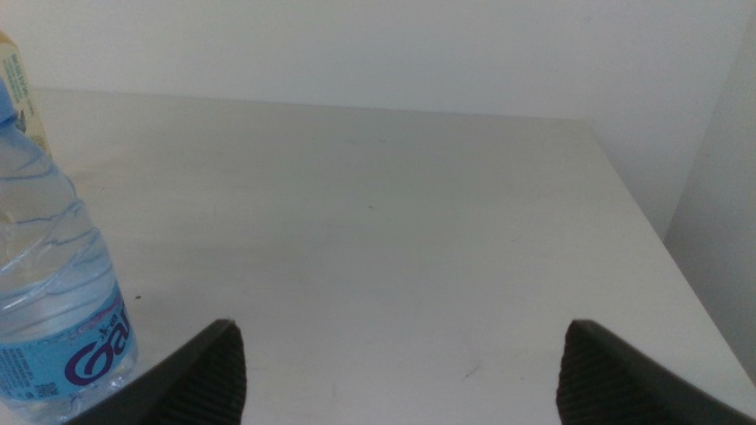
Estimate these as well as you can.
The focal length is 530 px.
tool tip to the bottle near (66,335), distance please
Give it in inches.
7.1 in
